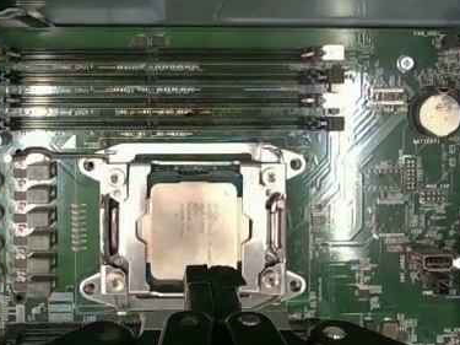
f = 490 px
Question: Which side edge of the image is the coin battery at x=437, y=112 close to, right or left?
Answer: Right.

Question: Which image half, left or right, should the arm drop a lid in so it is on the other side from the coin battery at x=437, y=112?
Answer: Left.

